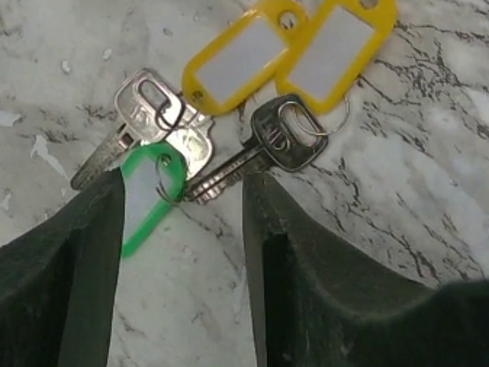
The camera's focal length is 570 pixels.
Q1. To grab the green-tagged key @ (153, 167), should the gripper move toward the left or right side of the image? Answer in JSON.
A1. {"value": "left"}

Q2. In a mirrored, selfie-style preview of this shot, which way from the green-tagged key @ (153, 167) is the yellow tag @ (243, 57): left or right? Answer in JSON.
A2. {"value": "left"}

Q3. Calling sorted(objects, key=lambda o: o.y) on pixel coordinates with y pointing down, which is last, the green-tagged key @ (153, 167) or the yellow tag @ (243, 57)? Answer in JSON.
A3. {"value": "the green-tagged key"}

